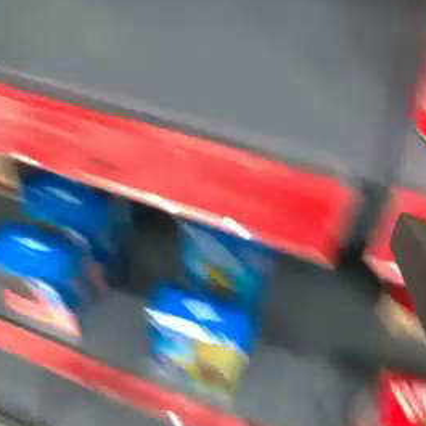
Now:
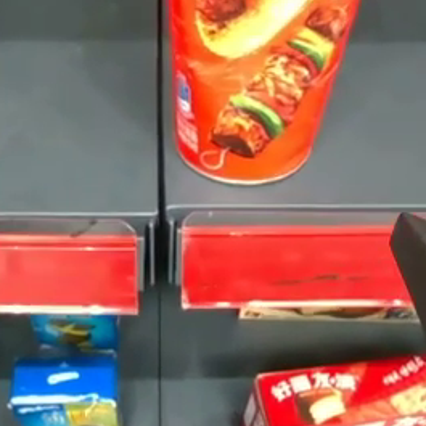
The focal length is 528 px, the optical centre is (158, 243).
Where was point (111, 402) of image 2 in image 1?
[239, 351]
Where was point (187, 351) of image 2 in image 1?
[321, 331]
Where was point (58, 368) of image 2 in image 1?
[200, 302]
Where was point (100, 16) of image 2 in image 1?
out of view
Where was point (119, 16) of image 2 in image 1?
out of view
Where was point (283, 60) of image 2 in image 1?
out of view
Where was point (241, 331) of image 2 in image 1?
[379, 337]
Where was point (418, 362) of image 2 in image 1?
out of view
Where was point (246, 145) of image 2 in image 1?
out of view
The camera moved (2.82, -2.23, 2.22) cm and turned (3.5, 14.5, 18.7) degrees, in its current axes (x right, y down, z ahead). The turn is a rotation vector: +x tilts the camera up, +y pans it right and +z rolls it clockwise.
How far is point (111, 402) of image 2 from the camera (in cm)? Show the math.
Same point in image 1: (239, 351)
Lens distortion: small
Without the rotation = (239, 351) rotated by (-3.5, -14.5, -18.7) degrees = (143, 373)
Disparity in x = 143 - 111 = 32 px
Pixels from centre = 143 - 158 = -15 px
Depth = (focal length × move right - pixels from centre × move ahead) / disparity = (528 × 2.82 - (-15) × 2.22) / 32 = (1488.96 - (-33.3)) / 32 = 1522.26 / 32 = 47.6 cm
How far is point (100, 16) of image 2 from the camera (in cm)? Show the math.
Same point in image 1: out of view, so can't triangulate
Estimated depth ≈ 34.0 cm
